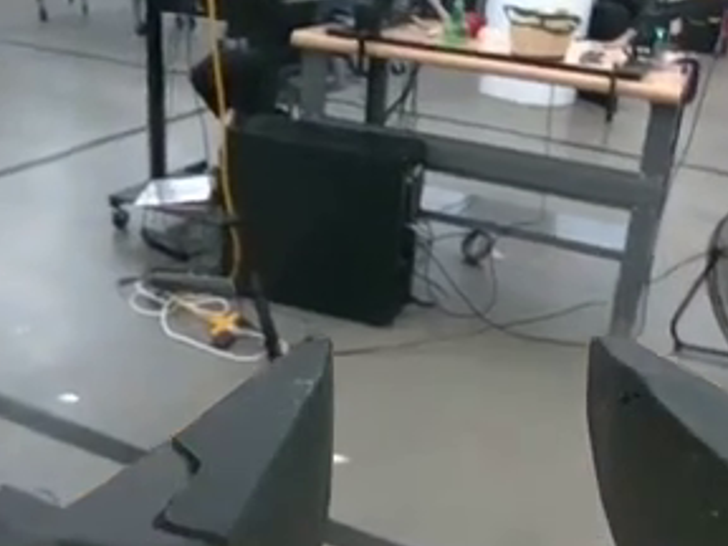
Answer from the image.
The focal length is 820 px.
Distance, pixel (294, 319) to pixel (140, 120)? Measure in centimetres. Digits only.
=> 241.0
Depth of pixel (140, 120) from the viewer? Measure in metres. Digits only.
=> 4.565
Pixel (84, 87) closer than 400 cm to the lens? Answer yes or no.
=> no
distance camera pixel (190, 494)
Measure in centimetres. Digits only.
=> 6.4
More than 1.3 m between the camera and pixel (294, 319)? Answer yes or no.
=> yes
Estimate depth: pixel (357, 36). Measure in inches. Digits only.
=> 103.3
